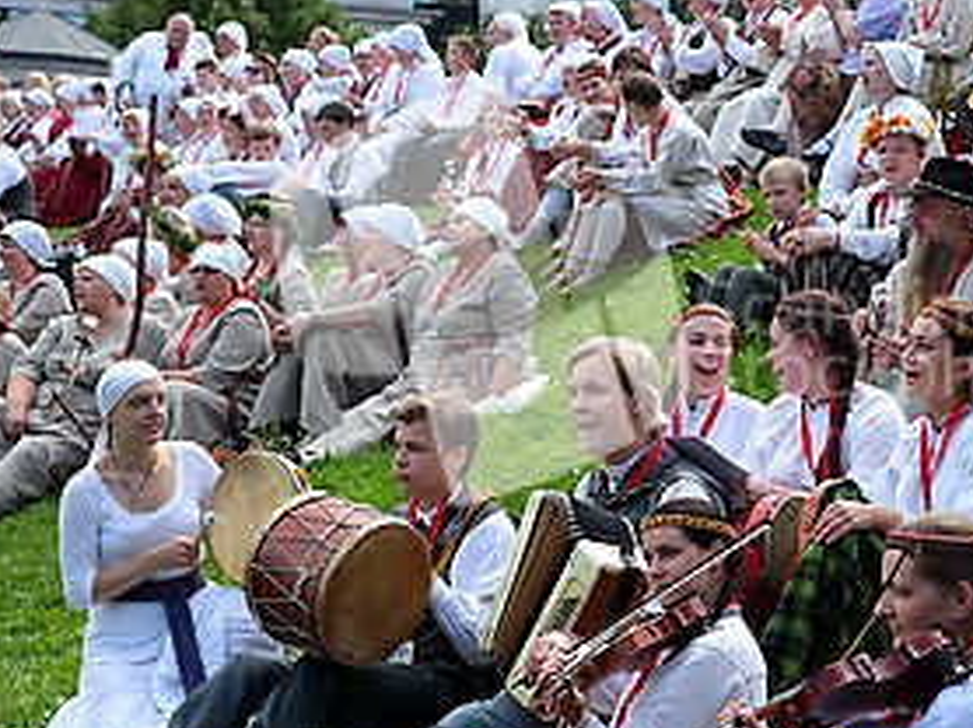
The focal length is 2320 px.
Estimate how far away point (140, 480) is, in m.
8.484
